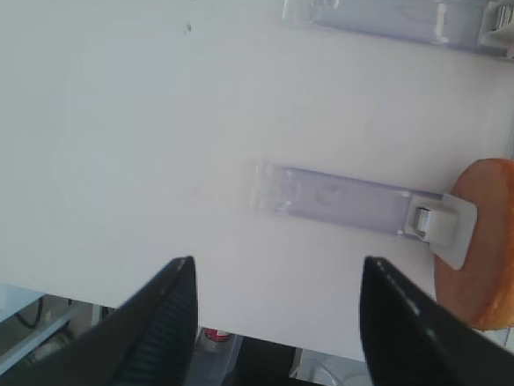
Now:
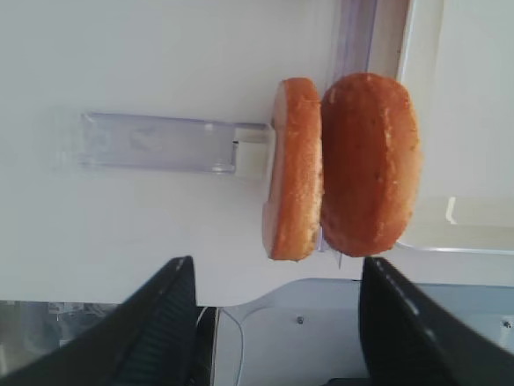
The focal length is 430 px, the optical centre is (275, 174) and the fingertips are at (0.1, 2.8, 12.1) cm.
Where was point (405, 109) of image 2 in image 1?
out of view
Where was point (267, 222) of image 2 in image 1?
[453, 287]
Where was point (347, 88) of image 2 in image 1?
out of view
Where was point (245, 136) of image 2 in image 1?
[426, 204]
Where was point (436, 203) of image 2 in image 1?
out of view
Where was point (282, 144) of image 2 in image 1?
[490, 218]
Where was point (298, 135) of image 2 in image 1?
out of view
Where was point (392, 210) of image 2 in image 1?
out of view
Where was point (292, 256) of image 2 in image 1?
[495, 325]
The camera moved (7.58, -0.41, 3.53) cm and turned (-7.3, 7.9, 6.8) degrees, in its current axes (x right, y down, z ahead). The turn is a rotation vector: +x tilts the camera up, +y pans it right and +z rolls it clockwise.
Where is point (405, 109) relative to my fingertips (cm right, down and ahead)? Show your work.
Same point in image 1: out of view, so can't triangulate
Depth: about 19.0 cm
Right of the camera = (x - centre x) * depth / focal length = (405 - 275) * 19.0 / 430 = 5.7 cm
Down from the camera = (y - centre y) * depth / focal length = (109 - 174) * 19.0 / 430 = -2.9 cm
Offset = (right, down, depth) - fingertips = (5.7, -2.9, 19.0) - (0.1, 2.8, 12.1) = (5.6, -5.7, 6.9) cm
Between the fingers? no
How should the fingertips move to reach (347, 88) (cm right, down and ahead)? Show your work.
Same point in image 1: out of view, so can't triangulate
Depth: about 21.8 cm
Right of the camera = (x - centre x) * depth / focal length = (347 - 275) * 21.8 / 430 = 3.7 cm
Down from the camera = (y - centre y) * depth / focal length = (88 - 174) * 21.8 / 430 = -4.4 cm
Offset = (right, down, depth) - fingertips = (3.7, -4.4, 21.8) - (0.1, 2.8, 12.1) = (3.6, -7.2, 9.7) cm
Between the fingers? no
